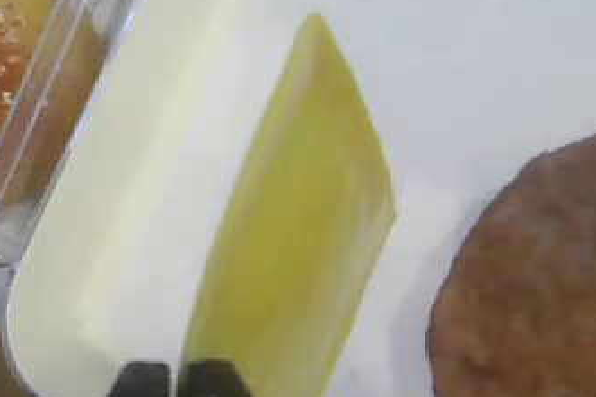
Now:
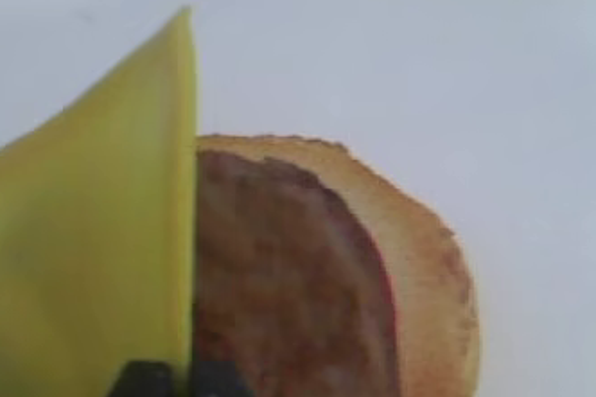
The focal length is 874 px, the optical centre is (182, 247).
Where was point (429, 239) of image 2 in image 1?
out of view
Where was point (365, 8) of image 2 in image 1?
out of view
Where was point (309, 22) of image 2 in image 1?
out of view
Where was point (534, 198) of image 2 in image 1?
out of view
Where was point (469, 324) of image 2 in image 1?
out of view
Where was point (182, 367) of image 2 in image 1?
on the gripper
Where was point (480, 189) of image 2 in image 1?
out of view
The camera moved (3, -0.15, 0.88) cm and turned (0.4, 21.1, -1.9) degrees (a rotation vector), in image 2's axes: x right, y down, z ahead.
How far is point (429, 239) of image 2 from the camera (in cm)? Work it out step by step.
In image 1: out of view, so can't triangulate
Depth by eye ≈ 18.1 cm
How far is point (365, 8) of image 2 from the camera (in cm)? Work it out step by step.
In image 1: out of view, so can't triangulate
Depth by eye ≈ 21.4 cm
